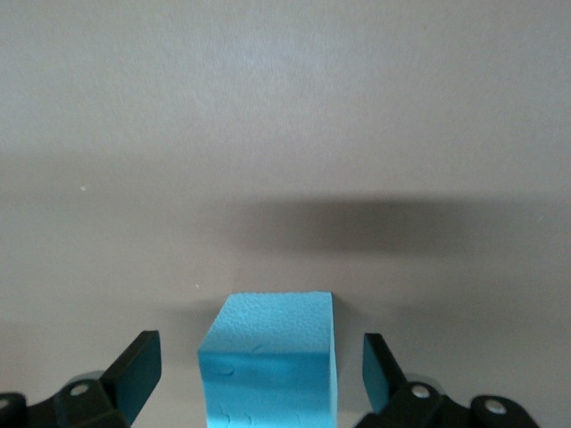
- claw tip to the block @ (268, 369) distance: 17 mm
